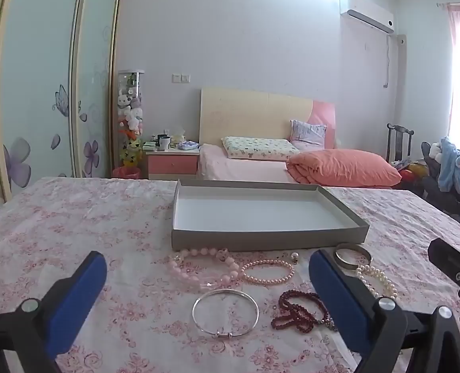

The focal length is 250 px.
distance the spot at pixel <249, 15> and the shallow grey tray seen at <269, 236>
Roughly 2.51 meters.
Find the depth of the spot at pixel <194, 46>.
It's about 2.09 meters away.
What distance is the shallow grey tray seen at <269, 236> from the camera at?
The camera is 0.34 meters from the shallow grey tray seen at <269, 236>.
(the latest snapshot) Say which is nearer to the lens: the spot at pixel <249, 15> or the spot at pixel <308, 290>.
That's the spot at pixel <308, 290>.
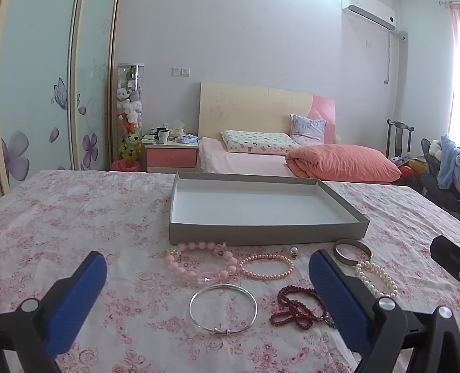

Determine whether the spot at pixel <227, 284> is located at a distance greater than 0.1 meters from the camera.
Yes.
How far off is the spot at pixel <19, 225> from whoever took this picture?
Its depth is about 0.29 meters.
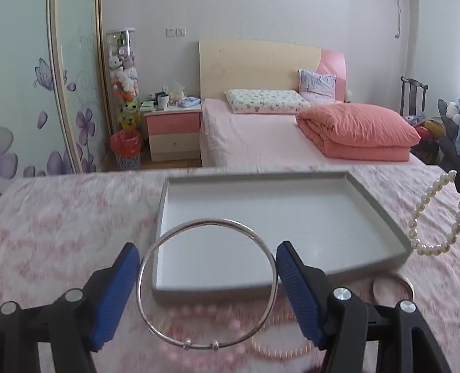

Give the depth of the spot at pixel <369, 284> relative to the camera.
Close to 0.25 meters.
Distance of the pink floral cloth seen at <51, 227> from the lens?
It's about 0.30 meters away.
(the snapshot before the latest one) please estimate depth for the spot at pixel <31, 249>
About 0.25 meters.
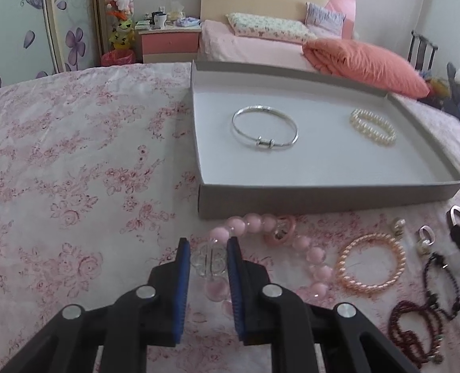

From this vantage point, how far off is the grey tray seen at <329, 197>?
About 0.16 meters.
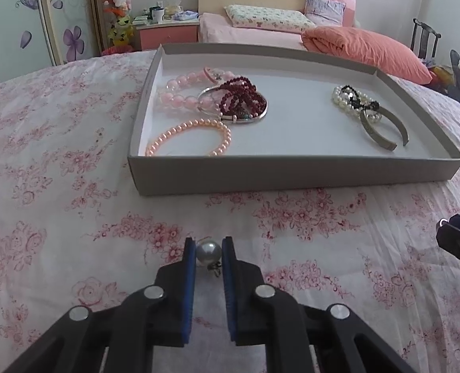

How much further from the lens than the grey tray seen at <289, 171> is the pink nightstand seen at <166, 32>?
1.36 meters behind.
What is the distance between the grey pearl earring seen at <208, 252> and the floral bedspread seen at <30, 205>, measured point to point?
Somewhere around 0.14 meters.
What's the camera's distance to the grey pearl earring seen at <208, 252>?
It's 0.12 meters away.
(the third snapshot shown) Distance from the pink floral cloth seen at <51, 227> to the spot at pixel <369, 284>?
Around 0.45 meters.
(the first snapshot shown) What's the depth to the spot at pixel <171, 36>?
The depth is 2.01 meters.
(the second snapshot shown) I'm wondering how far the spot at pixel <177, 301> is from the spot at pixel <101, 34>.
I get 2.19 meters.
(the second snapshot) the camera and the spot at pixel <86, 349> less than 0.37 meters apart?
Yes.
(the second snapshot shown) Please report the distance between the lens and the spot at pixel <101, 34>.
About 1.56 meters from the camera.
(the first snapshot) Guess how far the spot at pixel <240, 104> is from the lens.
Approximately 2.30 meters.
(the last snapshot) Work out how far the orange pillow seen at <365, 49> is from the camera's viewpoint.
About 0.94 meters.
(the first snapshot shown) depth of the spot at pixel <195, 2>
The depth is 1.92 meters.
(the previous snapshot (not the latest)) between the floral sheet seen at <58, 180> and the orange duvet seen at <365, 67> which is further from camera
Farther: the orange duvet
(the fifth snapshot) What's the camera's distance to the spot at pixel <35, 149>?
Depth: 0.17 meters.
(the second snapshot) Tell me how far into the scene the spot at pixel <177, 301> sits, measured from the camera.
0.23 meters from the camera.
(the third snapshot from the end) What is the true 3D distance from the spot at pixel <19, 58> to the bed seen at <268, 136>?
That's roughly 1.45 meters.
